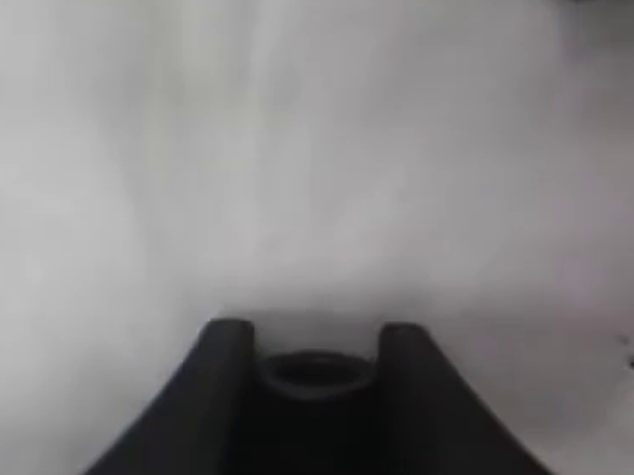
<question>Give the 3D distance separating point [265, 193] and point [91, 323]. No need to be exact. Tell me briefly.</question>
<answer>About 29 millimeters.</answer>
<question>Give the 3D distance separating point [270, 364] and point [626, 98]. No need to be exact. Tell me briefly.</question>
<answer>About 57 millimeters.</answer>
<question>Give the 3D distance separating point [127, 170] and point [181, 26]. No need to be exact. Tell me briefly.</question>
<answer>About 20 millimeters.</answer>
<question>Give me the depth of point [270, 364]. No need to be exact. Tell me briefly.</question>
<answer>Point [270, 364] sits about 110 millimeters away.</answer>
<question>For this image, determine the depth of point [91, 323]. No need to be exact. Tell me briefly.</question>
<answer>Estimated at 113 millimeters.</answer>
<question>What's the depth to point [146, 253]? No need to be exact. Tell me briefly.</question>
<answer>Somewhere near 109 millimeters.</answer>
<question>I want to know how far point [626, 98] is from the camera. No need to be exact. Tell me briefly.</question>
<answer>Around 108 millimeters.</answer>
